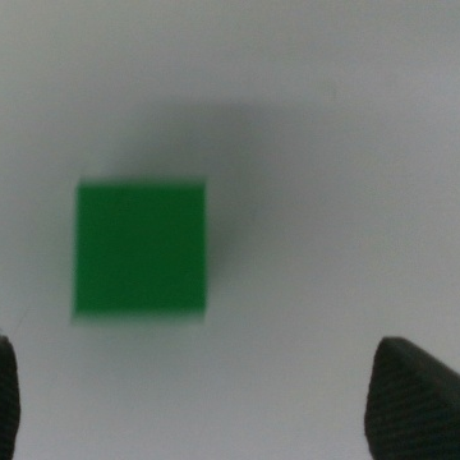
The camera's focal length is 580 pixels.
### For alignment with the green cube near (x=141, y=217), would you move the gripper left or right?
left

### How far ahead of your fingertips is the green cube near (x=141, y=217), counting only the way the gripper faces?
around 10.1 centimetres

